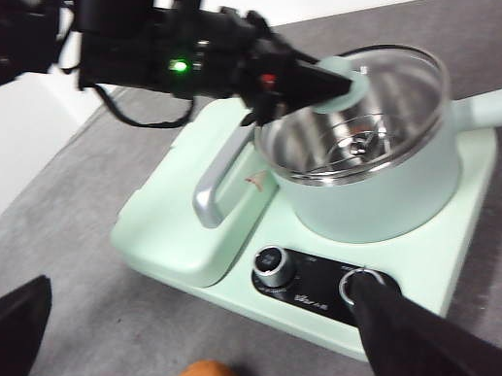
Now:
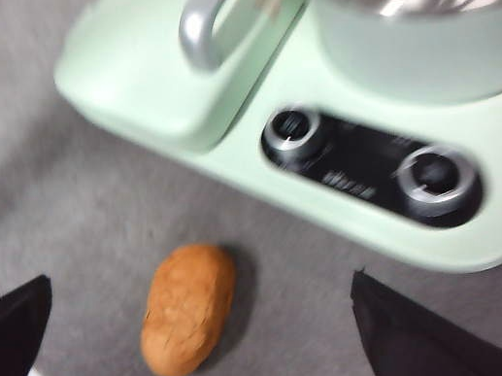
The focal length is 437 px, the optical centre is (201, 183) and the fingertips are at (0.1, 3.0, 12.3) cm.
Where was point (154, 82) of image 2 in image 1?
[178, 235]
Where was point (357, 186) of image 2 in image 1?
[317, 302]
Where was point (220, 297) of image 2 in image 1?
out of view
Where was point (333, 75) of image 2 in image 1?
[300, 224]
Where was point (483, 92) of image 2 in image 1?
[402, 230]
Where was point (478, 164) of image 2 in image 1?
[398, 279]
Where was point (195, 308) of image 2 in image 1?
out of view
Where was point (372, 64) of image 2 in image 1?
[318, 214]
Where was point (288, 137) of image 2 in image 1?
[268, 268]
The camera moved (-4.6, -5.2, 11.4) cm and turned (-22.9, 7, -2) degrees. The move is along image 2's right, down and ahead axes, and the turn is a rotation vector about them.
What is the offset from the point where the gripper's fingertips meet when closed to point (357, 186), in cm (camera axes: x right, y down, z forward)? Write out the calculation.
Same point in image 1: (317, 302)
Lens distortion: small
Corrected for the turn = (317, 302) rotated by (22.9, -7, 2) degrees = (257, 126)
Shift in x = 257 - 357 = -100 px
Pixels from centre = 257 - 201 = 56 px
Depth = (focal length * move right - pixels from centre * move ahead) / shift = (437 * (-4.6) - 56 * 11.4) / (-100) = (-2010.2 - 638.4) / (-100) = -2648.6 / (-100) = 26.5 cm
Right of the camera = (x - centre x) * depth / focal length = (357 - 201) * 26.5 / 437 = 9.5 cm
Down from the camera = (y - centre y) * depth / focal length = (186 - 183) * 26.5 / 437 = 0.2 cm
From the fingertips = (right, down, depth) - fingertips = (9.5, 0.2, 26.5) - (0.1, 3.0, 12.3) = (9.4, -2.8, 14.2) cm
If I closed now, would that point be between the fingertips? no
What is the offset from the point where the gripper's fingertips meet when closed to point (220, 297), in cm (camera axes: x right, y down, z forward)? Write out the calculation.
Same point in image 1: out of view, so can't triangulate
Estimated depth ~ 29.4 cm
Right of the camera = (x - centre x) * depth / focal length = (220 - 201) * 29.4 / 437 = 1.3 cm
Down from the camera = (y - centre y) * depth / focal length = (297 - 183) * 29.4 / 437 = 7.7 cm
From the fingertips = (right, down, depth) - fingertips = (1.3, 7.7, 29.4) - (0.1, 3.0, 12.3) = (1.2, 4.7, 17.1) cm
If I closed now, would that point be between the fingertips? no
